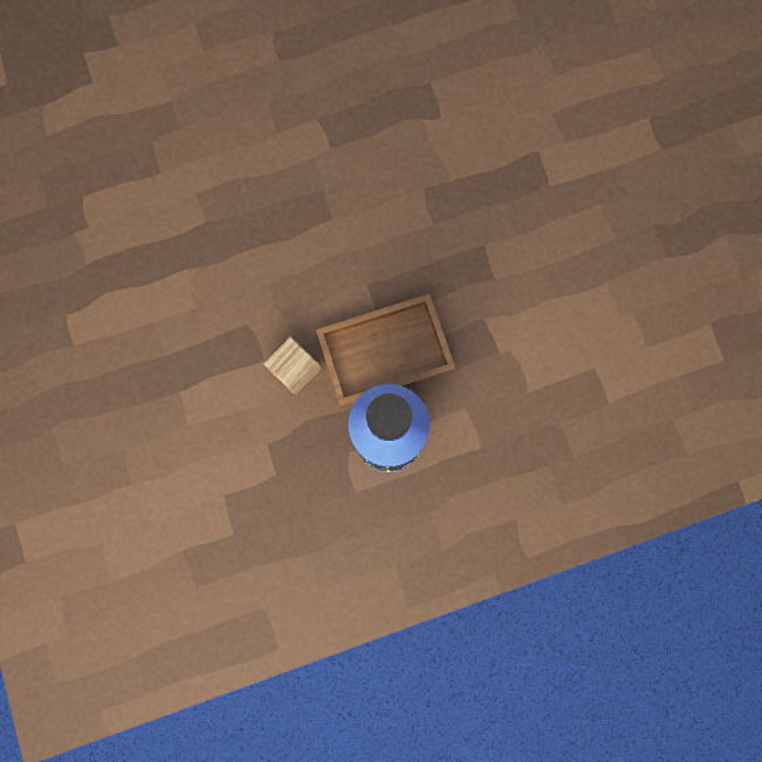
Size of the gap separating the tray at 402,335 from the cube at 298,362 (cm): 0.6 centimetres
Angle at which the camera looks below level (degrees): 80°
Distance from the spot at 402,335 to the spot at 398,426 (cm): 17.7 centimetres
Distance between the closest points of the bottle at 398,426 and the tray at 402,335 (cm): 0.8 centimetres
